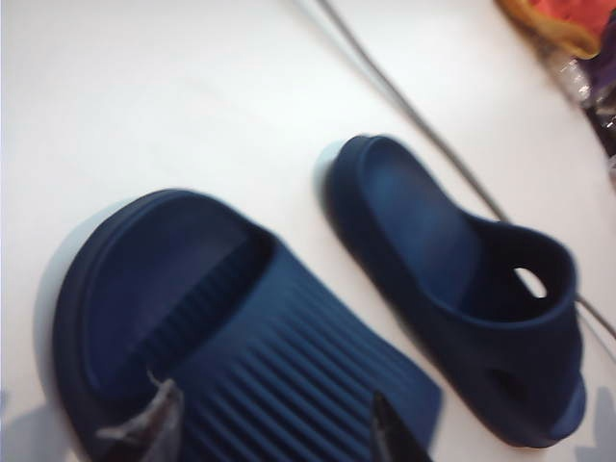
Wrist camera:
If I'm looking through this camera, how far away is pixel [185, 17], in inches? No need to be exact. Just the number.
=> 11
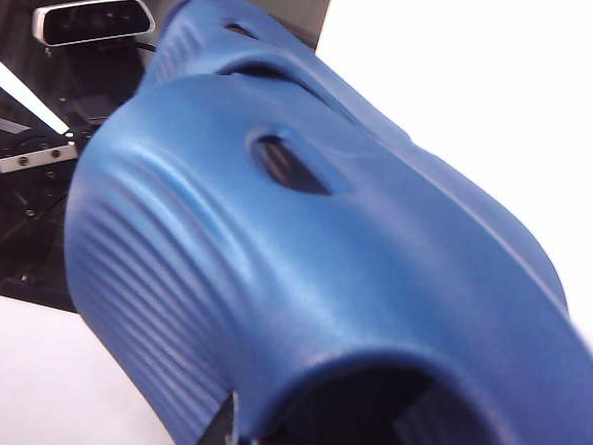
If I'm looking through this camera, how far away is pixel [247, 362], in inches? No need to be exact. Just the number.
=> 4
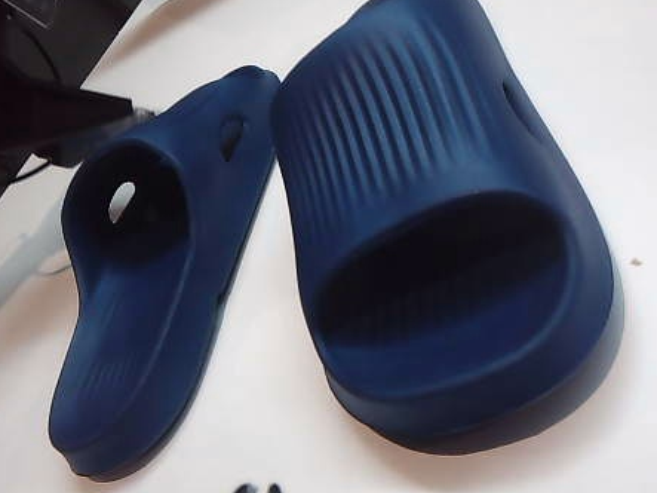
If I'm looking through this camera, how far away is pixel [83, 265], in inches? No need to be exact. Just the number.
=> 16
